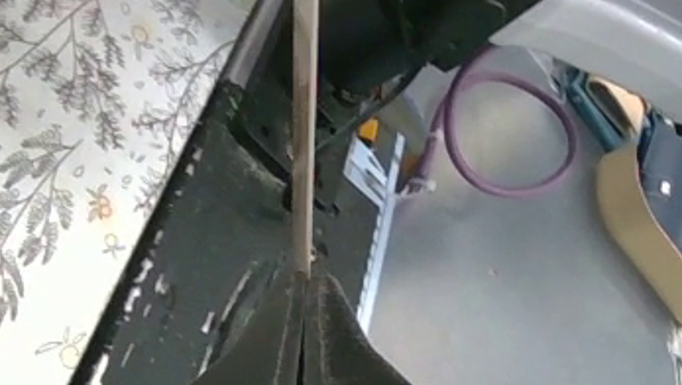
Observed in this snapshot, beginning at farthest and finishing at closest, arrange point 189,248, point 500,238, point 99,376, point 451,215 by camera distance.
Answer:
point 500,238
point 451,215
point 189,248
point 99,376

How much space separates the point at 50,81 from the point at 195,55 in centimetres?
9.3

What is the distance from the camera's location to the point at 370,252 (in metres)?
0.465

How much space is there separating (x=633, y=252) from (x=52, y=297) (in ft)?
1.879

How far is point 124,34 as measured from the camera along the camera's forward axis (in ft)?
1.267

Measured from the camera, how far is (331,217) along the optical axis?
0.447 m

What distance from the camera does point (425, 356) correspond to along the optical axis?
473 millimetres

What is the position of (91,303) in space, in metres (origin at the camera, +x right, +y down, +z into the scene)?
(-0.095, 0.042, 0.320)

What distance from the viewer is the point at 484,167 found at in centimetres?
61.3

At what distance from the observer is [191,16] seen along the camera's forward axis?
42.8 cm

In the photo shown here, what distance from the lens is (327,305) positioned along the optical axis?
0.396ft

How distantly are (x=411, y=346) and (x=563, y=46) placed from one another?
18.1cm

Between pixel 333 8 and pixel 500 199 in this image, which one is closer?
pixel 333 8

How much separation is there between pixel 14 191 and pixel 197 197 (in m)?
0.090

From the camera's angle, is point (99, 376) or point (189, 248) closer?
point (99, 376)

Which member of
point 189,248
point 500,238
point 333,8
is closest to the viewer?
point 189,248

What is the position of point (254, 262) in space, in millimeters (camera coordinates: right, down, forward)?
(-41, 33, 395)

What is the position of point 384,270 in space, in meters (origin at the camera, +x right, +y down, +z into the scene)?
(0.024, 0.043, 0.472)

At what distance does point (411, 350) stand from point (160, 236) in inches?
6.72

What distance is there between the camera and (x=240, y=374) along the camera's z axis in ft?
0.309

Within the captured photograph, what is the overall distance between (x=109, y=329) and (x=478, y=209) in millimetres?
323

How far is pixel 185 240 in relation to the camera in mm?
368

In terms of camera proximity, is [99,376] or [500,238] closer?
[99,376]
